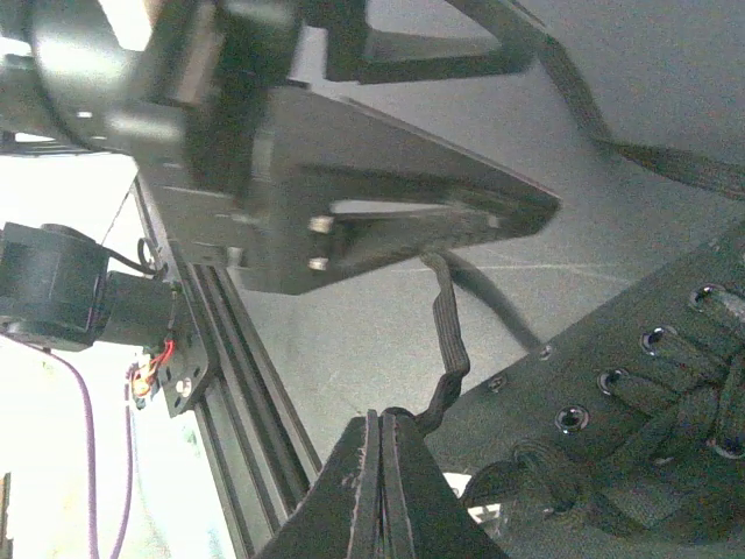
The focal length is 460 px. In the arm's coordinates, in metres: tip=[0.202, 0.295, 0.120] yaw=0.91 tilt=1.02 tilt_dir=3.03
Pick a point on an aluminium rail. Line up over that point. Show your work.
Aluminium rail: at (233, 419)
Spot straight below the gripper: (510, 443)
Error right in the image ≈ -0.240 m
Error up in the image ≈ 0.019 m
Image right, in the arm's axes = (cos(yaw), sin(yaw)) = (cos(0.91), sin(0.91)) = (0.614, 0.790)
Image up, in the arm's axes = (-sin(yaw), cos(yaw)) = (-0.790, 0.614)
Move = error right · image right + error up · image up = -0.240 · (0.614, 0.790) + 0.019 · (-0.790, 0.614) = (-0.162, -0.178) m
Target = tip + move = (0.202, 0.295) + (-0.162, -0.178) = (0.040, 0.117) m
Length of the move = √((-0.162)² + (-0.178)²) = 0.241 m
Lined up already (within 0.02 m)? 0.241 ≥ 0.02, so no
